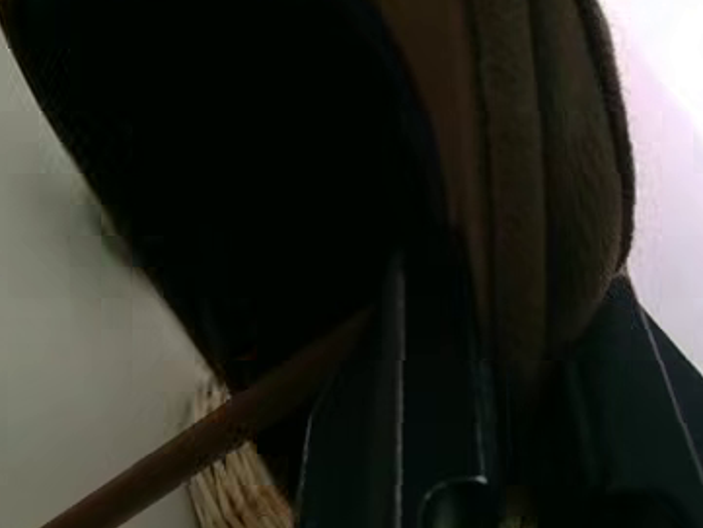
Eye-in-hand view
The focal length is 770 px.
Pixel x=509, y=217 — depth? 2.5 inches
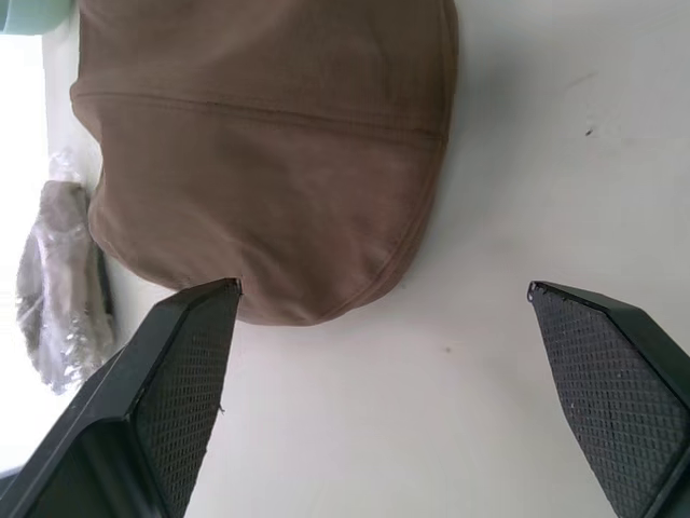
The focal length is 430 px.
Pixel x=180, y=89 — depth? 5.7 inches
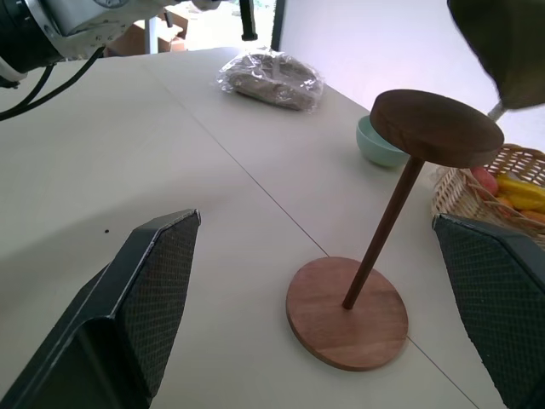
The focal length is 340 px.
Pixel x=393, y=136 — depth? 7.7 inches
